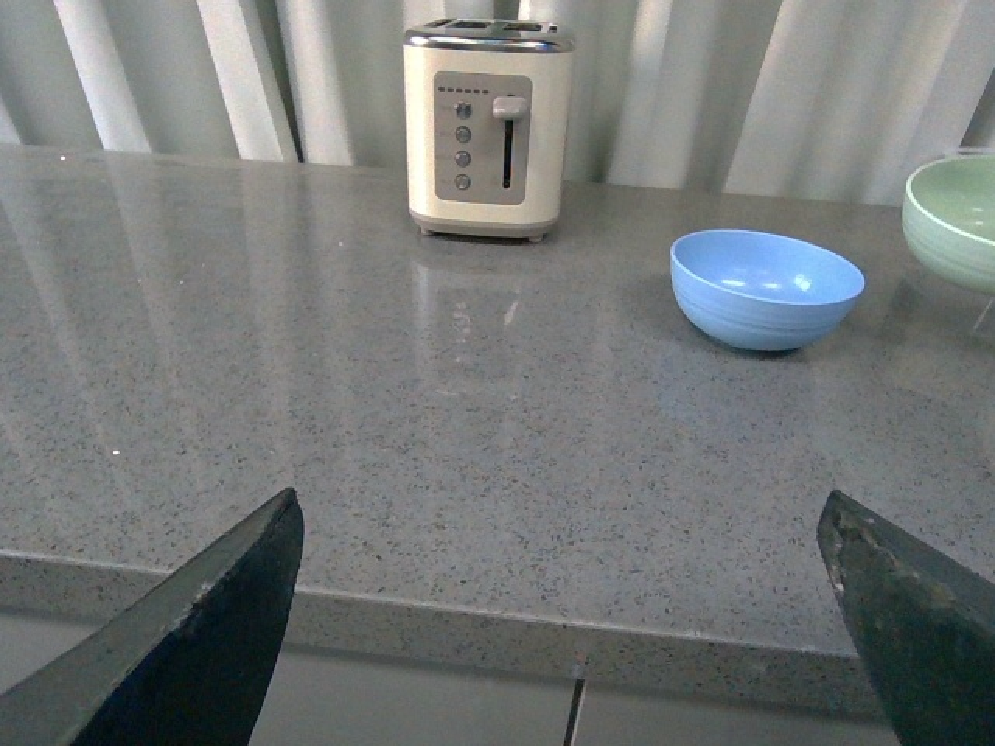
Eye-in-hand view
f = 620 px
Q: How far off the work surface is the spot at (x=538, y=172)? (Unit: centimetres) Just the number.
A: 7.6
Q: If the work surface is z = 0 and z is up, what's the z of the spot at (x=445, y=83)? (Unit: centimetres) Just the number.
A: 14.7
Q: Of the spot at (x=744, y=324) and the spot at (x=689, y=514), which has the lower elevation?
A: spot at (x=689, y=514)
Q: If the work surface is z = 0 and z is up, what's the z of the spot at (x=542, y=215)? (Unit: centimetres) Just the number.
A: 3.5
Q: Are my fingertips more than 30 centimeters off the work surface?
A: no
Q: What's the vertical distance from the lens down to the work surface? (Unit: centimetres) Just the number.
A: 21.4
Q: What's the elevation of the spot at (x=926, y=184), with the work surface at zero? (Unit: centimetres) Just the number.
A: 10.3
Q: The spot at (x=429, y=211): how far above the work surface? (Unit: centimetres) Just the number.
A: 3.6
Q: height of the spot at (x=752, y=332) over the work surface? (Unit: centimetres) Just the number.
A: 2.7
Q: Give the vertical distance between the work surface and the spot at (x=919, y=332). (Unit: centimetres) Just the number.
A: 0.0
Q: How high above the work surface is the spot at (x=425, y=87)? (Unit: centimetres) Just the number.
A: 14.3
